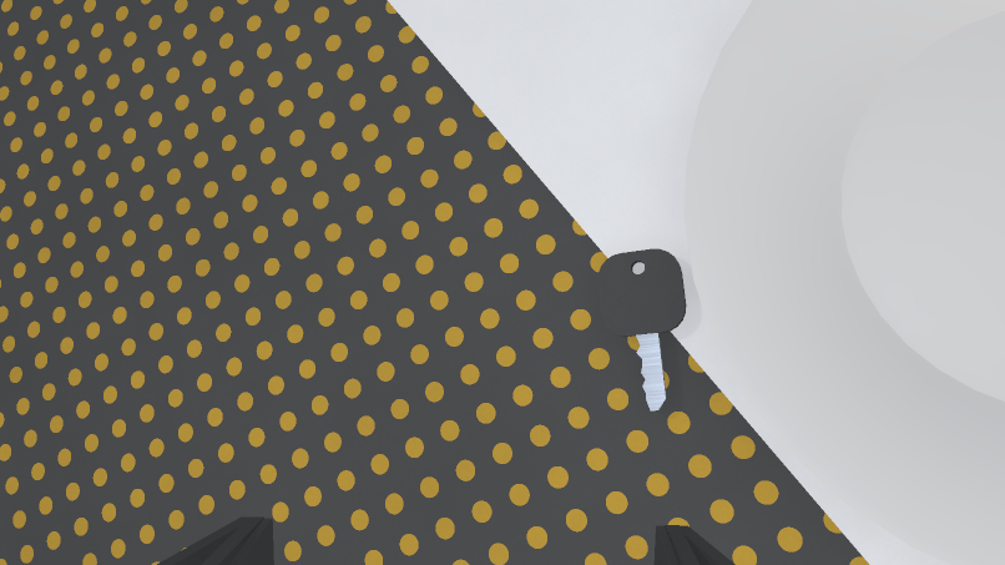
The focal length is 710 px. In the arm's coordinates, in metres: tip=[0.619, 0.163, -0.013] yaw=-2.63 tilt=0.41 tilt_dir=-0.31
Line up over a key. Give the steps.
Key: pixel (644, 308)
Where the gripper would land: (575, 482)
Gap right in the picture ≈ 0.020 m
Gap up in the picture ≈ 0.048 m
Picture right, in the arm's axes = (cos(yaw), sin(yaw)) = (cos(-2.63), sin(-2.63)) = (-0.872, -0.490)
Picture up, in the arm's axes = (-sin(yaw), cos(yaw)) = (0.490, -0.872)
Move = gap right × picture right + gap up × picture up = 0.020 × (-0.872, -0.490) + 0.048 × (0.490, -0.872) = (0.006, -0.052) m
New position = tip + move = (0.619, 0.163) + (0.006, -0.052) = (0.625, 0.111) m
Length of the move = √(0.006² + (-0.052)²) = 0.052 m
Already lined up (within 0.02 m)? 0.052 ≥ 0.02, so no
